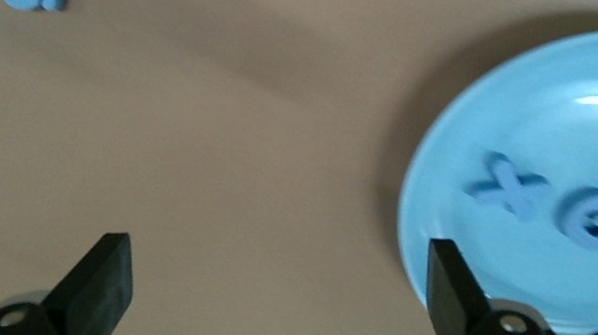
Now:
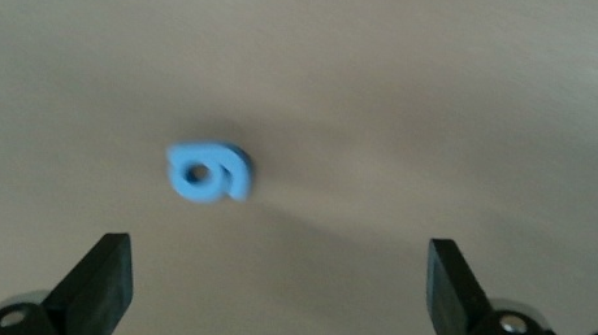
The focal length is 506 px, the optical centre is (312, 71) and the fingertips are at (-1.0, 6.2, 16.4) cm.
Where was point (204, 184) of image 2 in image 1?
out of view
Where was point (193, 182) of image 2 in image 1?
out of view
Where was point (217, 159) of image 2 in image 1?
out of view
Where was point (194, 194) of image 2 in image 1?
[15, 2]
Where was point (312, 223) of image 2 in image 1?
[109, 36]
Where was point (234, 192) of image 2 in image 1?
[47, 5]
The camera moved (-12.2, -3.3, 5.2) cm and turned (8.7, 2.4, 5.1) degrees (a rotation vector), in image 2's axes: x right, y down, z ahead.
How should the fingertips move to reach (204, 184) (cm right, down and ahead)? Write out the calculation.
In image 1: out of view, so can't triangulate
Estimated depth: about 21.4 cm
Right of the camera = (x - centre x) * depth / focal length = (204 - 312) * 21.4 / 506 = -4.6 cm
Down from the camera = (y - centre y) * depth / focal length = (184 - 71) * 21.4 / 506 = 4.8 cm
From the fingertips = (right, down, depth) - fingertips = (-4.6, 4.8, 21.4) - (-1.0, 6.2, 16.4) = (-3.6, -1.4, 5.0) cm
Would closing now pinch that exact spot? no
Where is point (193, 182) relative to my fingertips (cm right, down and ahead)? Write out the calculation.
In image 1: out of view, so can't triangulate
Estimated depth: about 21.4 cm
Right of the camera = (x - centre x) * depth / focal length = (193 - 312) * 21.4 / 506 = -5.0 cm
Down from the camera = (y - centre y) * depth / focal length = (182 - 71) * 21.4 / 506 = 4.7 cm
From the fingertips = (right, down, depth) - fingertips = (-5.0, 4.7, 21.4) - (-1.0, 6.2, 16.4) = (-4.0, -1.5, 5.0) cm
Would closing now pinch that exact spot? no
